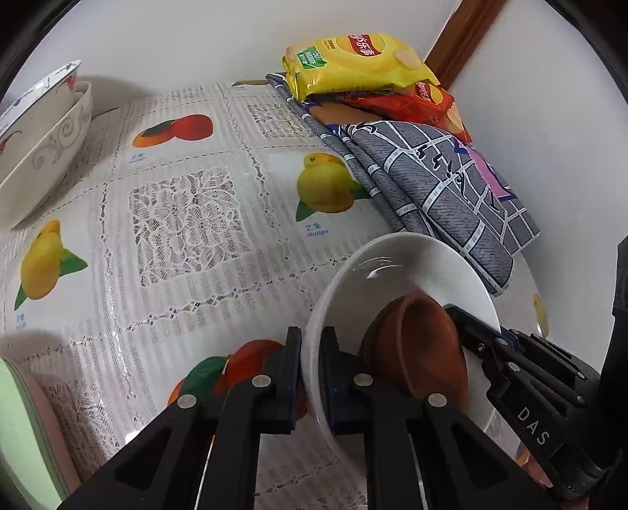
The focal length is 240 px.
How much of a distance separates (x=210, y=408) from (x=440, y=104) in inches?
15.68

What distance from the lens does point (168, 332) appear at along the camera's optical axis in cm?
11.6

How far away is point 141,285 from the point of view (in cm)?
12.1

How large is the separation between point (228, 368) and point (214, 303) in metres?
0.038

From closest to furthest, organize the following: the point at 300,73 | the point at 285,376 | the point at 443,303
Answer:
the point at 285,376, the point at 443,303, the point at 300,73

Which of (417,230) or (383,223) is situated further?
(383,223)

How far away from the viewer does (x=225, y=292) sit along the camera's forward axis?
0.136 m

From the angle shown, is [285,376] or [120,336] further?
[120,336]

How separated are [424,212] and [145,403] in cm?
22.1

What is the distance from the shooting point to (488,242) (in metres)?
0.139

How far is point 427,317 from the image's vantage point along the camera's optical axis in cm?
11.6

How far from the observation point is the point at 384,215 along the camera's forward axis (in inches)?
7.64

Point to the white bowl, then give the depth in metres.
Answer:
(397, 271), 0.122 metres

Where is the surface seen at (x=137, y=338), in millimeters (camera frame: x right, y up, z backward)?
(-98, -37, -108)

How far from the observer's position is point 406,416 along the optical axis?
0.203 feet

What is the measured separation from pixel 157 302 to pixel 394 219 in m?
0.181

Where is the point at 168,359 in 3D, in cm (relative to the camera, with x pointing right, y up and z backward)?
(-7.8, -4.8, -11.0)

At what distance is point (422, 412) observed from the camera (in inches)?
2.47
